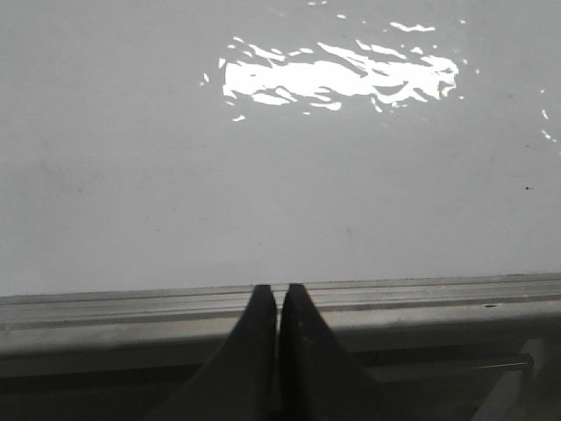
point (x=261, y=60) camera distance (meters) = 0.187
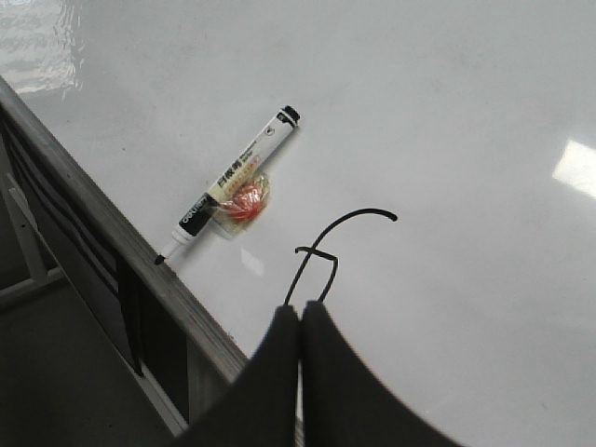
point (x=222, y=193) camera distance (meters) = 0.307
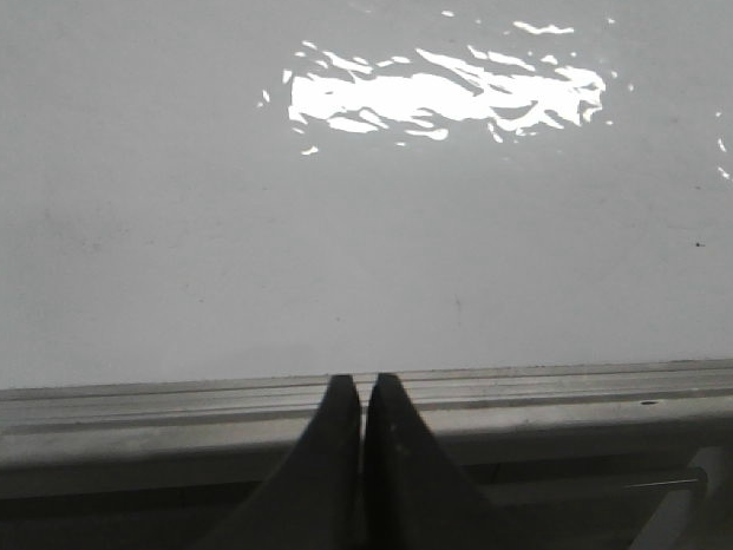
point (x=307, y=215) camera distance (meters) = 0.176
